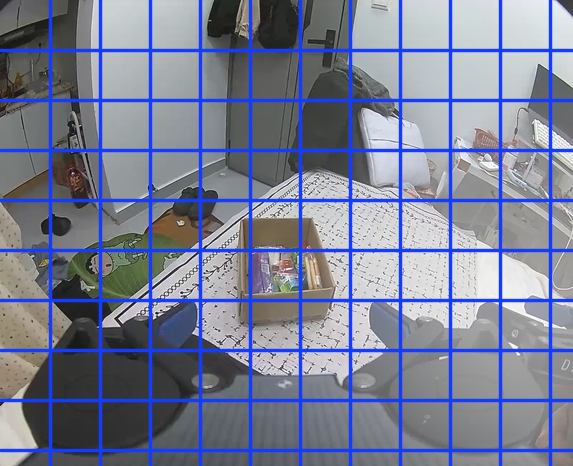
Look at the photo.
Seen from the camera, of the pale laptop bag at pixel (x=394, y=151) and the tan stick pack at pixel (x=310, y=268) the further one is the pale laptop bag.
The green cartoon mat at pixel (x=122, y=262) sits 1081mm from the camera.
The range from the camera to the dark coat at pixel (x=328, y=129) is 820mm.
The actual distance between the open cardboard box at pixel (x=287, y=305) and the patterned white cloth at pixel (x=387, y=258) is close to 320mm.
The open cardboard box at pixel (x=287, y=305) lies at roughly 432mm from the camera.
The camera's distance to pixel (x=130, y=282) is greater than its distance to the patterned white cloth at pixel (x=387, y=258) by 386mm.
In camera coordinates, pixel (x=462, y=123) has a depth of 915mm.
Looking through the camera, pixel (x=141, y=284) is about 1010mm away.
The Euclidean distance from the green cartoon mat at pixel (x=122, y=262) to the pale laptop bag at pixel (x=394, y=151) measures 1247mm.
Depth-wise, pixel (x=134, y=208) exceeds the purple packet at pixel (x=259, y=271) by 832mm.
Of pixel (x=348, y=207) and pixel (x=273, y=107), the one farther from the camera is pixel (x=273, y=107).
